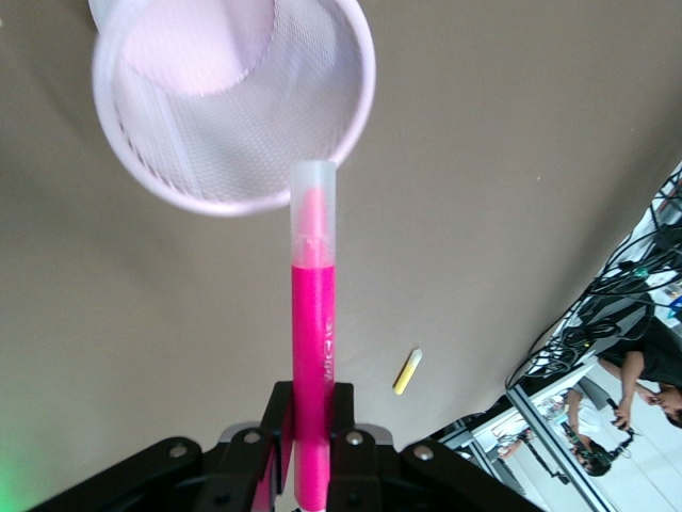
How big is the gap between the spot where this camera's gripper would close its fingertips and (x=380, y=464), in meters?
0.056

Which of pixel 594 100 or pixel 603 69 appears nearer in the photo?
pixel 603 69

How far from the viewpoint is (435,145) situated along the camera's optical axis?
0.334m

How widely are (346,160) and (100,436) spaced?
0.367 metres

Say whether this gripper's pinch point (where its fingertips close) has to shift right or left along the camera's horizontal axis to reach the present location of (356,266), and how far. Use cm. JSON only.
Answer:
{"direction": "right", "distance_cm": 2.3}

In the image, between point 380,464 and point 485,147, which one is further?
point 485,147

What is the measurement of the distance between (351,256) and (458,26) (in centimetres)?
20.5

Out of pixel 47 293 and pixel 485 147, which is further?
pixel 485 147

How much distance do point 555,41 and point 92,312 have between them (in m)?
0.400

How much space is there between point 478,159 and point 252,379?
0.336 m

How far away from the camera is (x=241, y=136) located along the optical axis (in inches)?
7.47

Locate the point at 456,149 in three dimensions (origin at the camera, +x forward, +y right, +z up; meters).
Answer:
(0.350, 0.096, 0.092)

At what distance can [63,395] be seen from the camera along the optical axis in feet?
1.114

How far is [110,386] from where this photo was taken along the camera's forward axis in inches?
14.17

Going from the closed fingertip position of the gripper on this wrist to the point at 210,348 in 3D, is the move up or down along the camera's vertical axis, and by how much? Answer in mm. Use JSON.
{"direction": "down", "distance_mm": 26}

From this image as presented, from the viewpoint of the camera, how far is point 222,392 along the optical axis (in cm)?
45.8

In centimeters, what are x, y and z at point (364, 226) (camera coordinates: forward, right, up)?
(36.7, 1.9, 2.8)

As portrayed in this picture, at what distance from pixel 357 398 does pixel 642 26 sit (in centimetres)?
59.0

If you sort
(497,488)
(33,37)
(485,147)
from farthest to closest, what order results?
(485,147) > (33,37) > (497,488)

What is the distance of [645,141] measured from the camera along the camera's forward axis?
0.505 m

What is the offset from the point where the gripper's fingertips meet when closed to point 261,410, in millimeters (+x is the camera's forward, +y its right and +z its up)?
(377, -97, -141)

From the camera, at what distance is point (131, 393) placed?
0.382 meters

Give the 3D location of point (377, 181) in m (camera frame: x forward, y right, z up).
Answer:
(0.333, 0.027, 0.061)

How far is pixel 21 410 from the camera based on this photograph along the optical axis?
1.078 ft

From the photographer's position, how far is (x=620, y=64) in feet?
1.220

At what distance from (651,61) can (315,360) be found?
1.478 ft

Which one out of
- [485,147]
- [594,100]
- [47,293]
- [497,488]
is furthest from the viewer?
[594,100]
